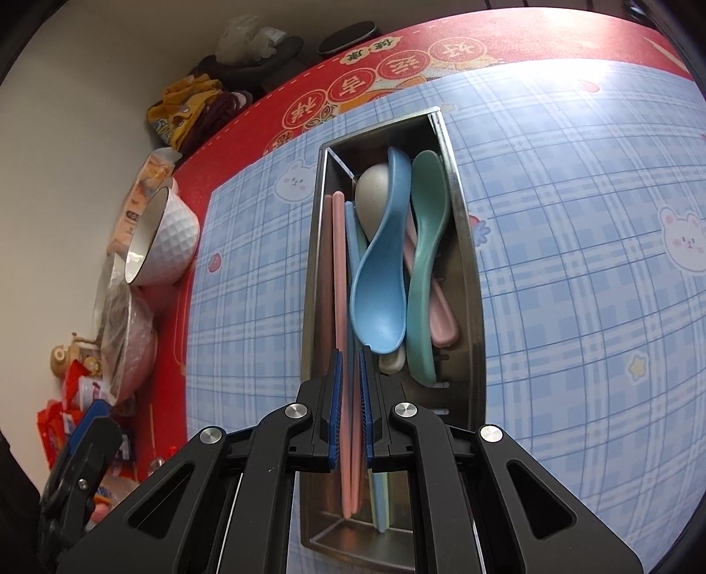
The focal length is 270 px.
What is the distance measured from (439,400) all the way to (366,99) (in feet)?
0.967

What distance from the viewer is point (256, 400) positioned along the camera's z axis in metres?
0.208

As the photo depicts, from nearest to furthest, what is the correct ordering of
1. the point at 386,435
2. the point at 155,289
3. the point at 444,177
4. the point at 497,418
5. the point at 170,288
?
the point at 386,435 → the point at 497,418 → the point at 444,177 → the point at 170,288 → the point at 155,289

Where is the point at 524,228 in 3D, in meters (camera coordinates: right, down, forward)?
(0.109, -0.040, 0.140)

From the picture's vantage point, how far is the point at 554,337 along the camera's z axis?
117mm

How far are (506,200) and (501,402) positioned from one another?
0.124 m

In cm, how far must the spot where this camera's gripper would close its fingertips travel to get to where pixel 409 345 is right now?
3.6

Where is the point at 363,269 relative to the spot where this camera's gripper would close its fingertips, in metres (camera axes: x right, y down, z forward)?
(0.007, -0.050, 0.023)

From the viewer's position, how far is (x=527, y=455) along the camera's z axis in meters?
0.052

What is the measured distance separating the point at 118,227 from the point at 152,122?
45.0 centimetres

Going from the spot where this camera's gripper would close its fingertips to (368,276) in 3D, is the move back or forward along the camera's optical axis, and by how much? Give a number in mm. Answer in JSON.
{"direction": "forward", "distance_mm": 24}

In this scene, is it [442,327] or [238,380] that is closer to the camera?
[442,327]

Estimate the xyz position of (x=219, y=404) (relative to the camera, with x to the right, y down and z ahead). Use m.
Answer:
(-0.128, 0.110, 0.232)

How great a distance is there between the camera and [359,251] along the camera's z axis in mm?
167

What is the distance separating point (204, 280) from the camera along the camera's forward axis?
0.968ft

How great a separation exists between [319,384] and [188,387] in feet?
0.849

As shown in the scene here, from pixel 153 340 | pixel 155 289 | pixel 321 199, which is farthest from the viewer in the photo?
pixel 155 289

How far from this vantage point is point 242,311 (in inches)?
9.57

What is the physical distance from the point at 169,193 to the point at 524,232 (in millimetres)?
379

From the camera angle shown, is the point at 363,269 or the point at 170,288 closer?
the point at 363,269

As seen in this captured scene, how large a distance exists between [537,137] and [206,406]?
38.9 cm

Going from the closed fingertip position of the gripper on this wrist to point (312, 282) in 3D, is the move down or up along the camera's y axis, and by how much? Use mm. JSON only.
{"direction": "up", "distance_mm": 43}

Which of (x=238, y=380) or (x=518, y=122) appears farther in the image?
(x=238, y=380)

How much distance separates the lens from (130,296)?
280mm

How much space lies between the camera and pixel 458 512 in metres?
0.040

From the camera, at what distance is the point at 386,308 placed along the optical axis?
0.151 metres

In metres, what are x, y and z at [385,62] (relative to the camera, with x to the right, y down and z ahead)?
(0.048, -0.297, 0.254)
